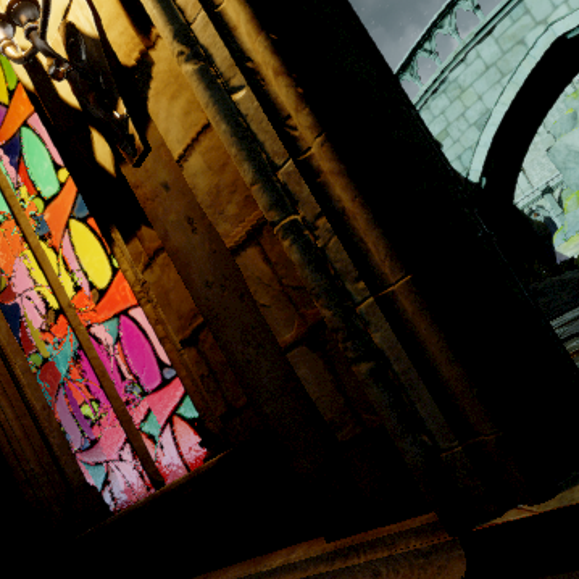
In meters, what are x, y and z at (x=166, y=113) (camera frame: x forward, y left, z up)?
(1.92, 0.44, 0.60)

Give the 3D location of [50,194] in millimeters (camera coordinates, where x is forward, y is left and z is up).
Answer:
(8741, 3968, 1512)

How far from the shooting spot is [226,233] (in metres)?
1.84

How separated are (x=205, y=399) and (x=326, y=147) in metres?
1.13

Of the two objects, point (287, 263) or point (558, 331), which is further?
point (558, 331)

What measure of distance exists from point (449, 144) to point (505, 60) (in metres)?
2.23

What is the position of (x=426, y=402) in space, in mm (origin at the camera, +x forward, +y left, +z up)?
(1445, -385, -325)

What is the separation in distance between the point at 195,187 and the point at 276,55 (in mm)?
493

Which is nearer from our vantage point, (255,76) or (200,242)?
(255,76)

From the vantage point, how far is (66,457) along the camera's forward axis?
339 cm

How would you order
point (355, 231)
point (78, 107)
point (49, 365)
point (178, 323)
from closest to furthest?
1. point (355, 231)
2. point (178, 323)
3. point (78, 107)
4. point (49, 365)

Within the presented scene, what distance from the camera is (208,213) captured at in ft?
6.08

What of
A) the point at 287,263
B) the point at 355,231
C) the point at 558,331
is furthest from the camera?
the point at 558,331

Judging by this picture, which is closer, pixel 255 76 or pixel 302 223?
pixel 302 223

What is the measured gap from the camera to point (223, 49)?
67.6 inches

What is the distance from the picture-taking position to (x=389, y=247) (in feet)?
4.88

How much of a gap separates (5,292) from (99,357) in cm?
140

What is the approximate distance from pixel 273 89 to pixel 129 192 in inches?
34.0

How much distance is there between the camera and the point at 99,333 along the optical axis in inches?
648

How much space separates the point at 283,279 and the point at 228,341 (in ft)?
1.15

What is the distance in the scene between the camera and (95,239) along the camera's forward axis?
6503 mm

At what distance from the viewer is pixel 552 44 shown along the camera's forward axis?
13910 millimetres

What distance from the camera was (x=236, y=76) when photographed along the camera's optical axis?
1.70 meters
